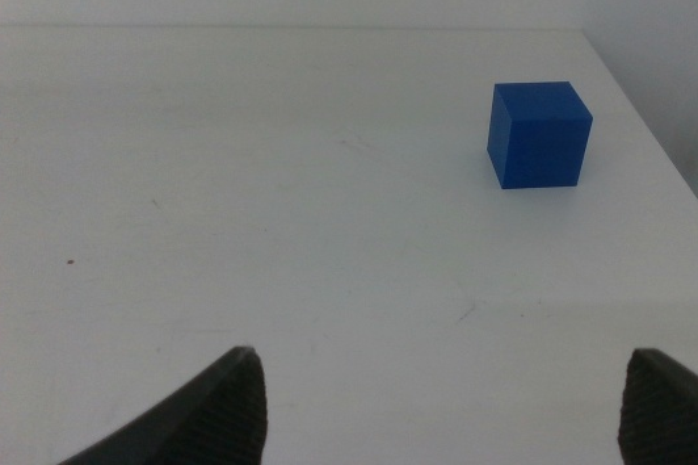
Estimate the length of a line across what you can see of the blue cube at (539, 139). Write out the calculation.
Real span ≈ 6.7 cm
Opposite edges: (539, 83), (539, 187)
Span in the image = 187 - 83 = 104 px
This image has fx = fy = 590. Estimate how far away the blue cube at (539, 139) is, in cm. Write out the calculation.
Distance from the camera = focal length × real span / span in the image = 590 × 6.7 / 104 = 38.0 cm
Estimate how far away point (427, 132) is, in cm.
44.5
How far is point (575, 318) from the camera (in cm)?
30.0
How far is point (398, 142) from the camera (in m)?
0.432
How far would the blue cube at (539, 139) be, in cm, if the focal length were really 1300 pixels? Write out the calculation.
Distance from the camera = focal length × real span / span in the image = 1300 × 6.7 / 104 = 83.8 cm
